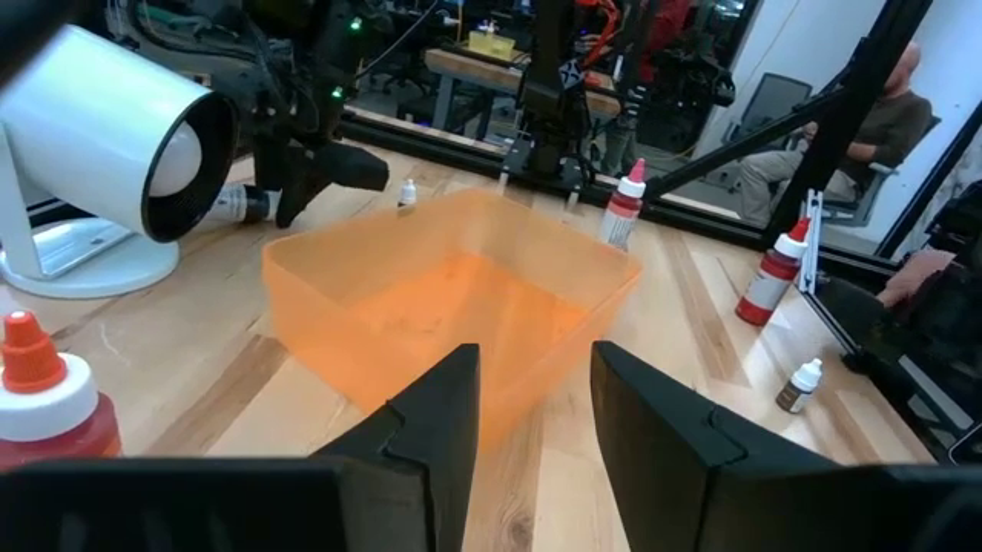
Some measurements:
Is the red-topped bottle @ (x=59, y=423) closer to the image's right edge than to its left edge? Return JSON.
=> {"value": "no"}
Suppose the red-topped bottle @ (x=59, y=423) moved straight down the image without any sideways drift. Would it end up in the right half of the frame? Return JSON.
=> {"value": "no"}
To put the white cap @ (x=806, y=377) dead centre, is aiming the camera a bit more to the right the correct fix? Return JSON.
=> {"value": "yes"}
